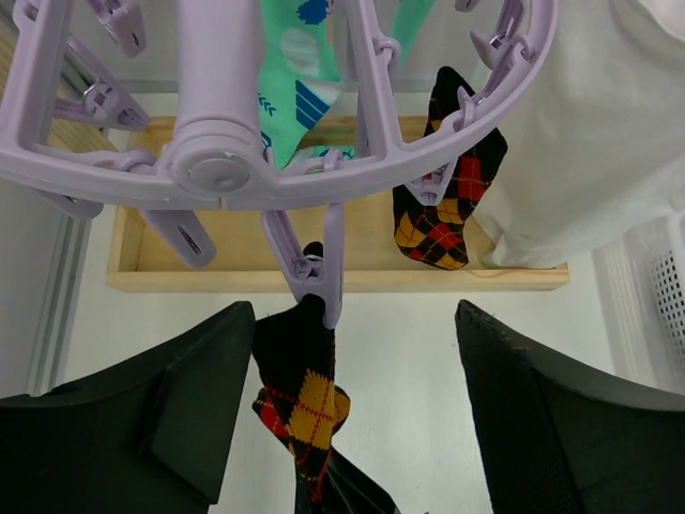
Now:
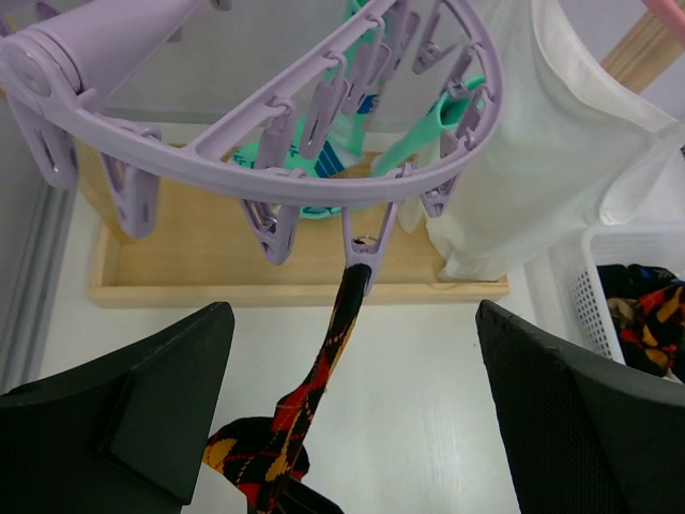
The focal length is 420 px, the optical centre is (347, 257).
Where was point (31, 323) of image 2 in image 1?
[62, 305]
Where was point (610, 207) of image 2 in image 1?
out of view
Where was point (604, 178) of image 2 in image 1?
out of view
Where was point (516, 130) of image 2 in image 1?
[579, 84]
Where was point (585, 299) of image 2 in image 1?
[669, 290]
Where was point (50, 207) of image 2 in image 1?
hidden
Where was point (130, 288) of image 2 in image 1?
[146, 274]
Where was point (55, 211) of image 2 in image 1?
hidden
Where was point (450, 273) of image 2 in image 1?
[497, 259]
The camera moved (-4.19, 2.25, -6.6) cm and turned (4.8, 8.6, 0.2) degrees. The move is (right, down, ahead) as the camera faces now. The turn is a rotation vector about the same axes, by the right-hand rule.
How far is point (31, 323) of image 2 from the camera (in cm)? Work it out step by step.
In image 1: (62, 305)
Lens distortion: small
Corrected for the turn = (62, 305) rotated by (-4.8, -8.6, -0.2) degrees = (-46, 351)
Disparity in x = -46 - 31 = -77 px
Pixels from centre = -46 - 347 = -393 px
Depth = (focal length · move right - pixels from centre · move ahead) / disparity = (420 · (-4.19) - (-393) · (-6.6)) / (-77) = (-1759.8 - 2593.8) / (-77) = -4353.6 / (-77) = 56.5 cm
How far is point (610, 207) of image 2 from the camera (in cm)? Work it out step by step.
In image 1: out of view, so can't triangulate
Estimated depth ≈ 35.8 cm
